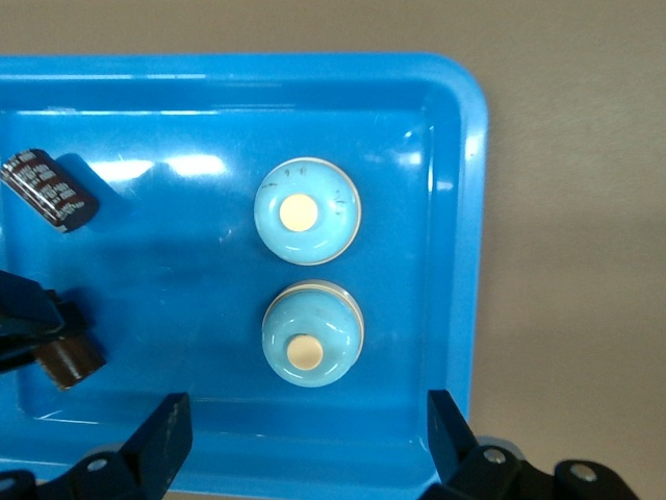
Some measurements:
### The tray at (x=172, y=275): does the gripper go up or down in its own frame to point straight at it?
up

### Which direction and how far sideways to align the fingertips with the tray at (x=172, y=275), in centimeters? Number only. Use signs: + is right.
-9.6

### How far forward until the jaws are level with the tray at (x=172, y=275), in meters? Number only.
0.107

